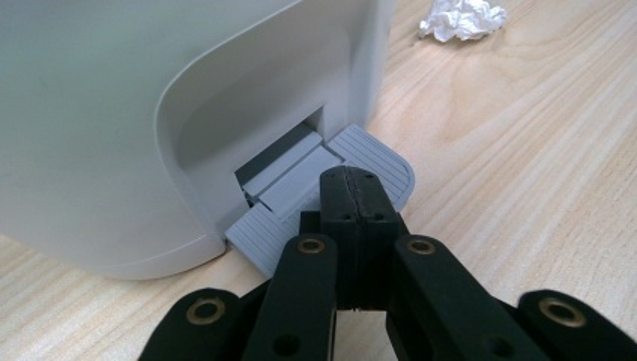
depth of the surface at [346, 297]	8.1 centimeters
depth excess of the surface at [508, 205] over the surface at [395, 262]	5.5 centimeters
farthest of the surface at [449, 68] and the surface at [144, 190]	The surface at [449, 68]
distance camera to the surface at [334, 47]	10.1 centimeters
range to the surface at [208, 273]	11.8 centimeters
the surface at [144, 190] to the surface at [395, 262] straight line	6.0 centimeters
